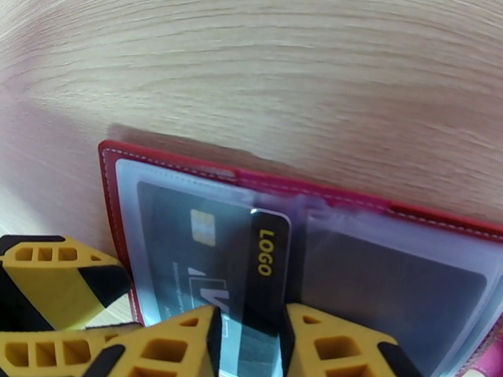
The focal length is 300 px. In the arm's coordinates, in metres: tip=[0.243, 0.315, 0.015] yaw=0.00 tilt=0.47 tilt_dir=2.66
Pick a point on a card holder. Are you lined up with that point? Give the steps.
Card holder: pixel (430, 278)
Spot straight below the gripper: (255, 313)
Offset right in the image ≈ 0.052 m
Offset up in the image ≈ 0.023 m
Image right, in the arm's axes = (cos(yaw), sin(yaw)) = (cos(0.00), sin(0.00)) = (1.000, 0.000)
Image up, in the arm's axes = (-sin(yaw), cos(yaw)) = (0.000, 1.000)
Move = offset right × image right + offset up × image up = 0.052 × (1.000, 0.000) + 0.023 × (0.000, 1.000) = (0.052, 0.023) m
New position = tip + move = (0.243, 0.315) + (0.052, 0.023) = (0.295, 0.338) m
Distance to move = √(0.052² + 0.023²) = 0.057 m
Lined up (within 0.02 m)? 0.057 ≥ 0.02, so no
